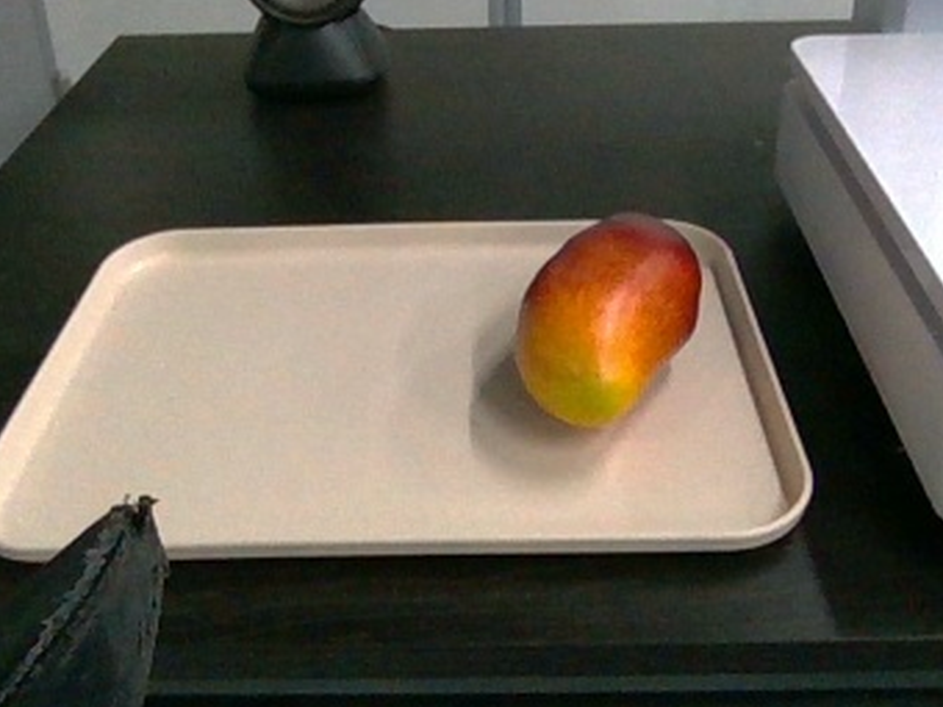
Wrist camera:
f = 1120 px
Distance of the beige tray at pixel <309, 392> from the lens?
I'd say 46.8 cm.
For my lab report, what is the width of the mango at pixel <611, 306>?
About 6.2 cm.
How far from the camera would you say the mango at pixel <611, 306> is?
Depth: 42.3 cm.
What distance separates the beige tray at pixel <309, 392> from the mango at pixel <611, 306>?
Best guess: 13.6 cm.
